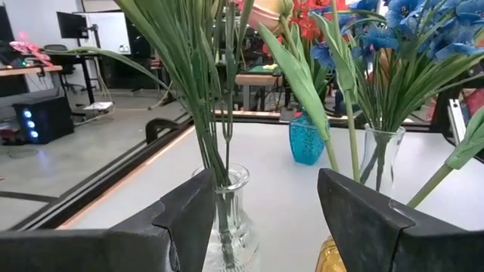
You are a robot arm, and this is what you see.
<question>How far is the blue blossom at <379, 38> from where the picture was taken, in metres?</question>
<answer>0.271</answer>
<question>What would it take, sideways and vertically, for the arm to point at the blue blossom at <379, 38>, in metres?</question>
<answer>right 0.139, then up 0.068</answer>
